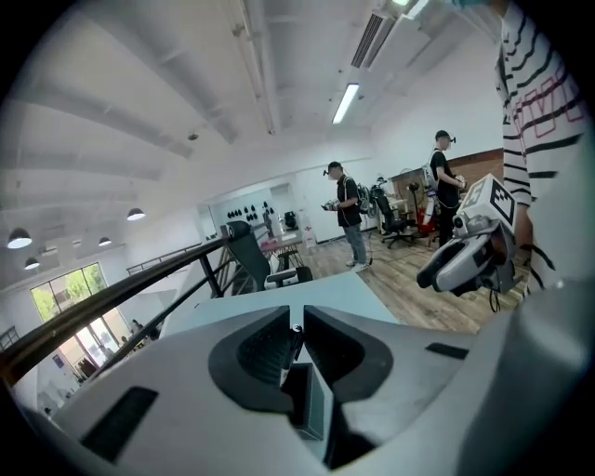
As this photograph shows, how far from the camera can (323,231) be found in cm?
417.1

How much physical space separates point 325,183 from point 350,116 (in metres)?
2.16

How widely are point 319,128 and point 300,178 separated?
1.68 metres

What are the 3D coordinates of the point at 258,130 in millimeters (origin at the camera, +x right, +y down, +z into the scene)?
(-1105, -3121, 3448)

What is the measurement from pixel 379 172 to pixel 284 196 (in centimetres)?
356.6

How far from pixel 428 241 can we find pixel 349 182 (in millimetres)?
2027

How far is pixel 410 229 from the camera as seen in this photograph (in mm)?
2827

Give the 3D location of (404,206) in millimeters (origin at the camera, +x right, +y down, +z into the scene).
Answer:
(2849, -811, 3140)

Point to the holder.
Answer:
(319,406)

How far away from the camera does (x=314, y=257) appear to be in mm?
3239

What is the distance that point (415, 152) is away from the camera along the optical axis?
2362mm

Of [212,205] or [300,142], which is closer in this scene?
[300,142]

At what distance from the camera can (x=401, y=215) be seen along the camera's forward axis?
2701 mm

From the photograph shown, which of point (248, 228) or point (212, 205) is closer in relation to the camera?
point (248, 228)

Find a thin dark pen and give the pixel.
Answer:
(295, 337)

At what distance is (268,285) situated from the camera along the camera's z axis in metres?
1.25

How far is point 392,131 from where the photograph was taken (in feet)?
9.03

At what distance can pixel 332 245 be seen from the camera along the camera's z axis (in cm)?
374.1

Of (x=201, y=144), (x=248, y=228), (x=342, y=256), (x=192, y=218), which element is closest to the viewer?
(x=248, y=228)
